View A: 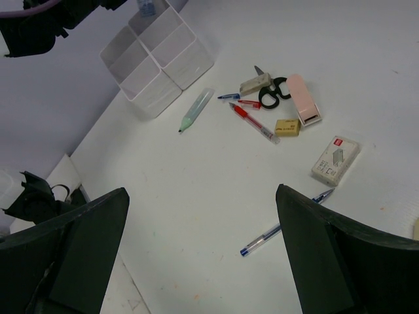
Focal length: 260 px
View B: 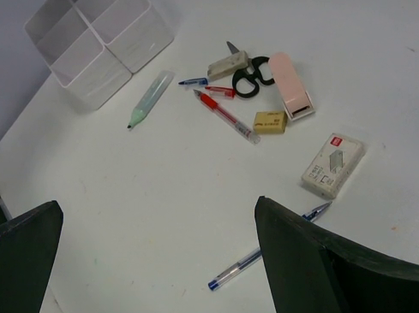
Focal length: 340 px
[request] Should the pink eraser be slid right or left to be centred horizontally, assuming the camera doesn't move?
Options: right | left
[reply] left
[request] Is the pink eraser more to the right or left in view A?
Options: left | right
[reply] right
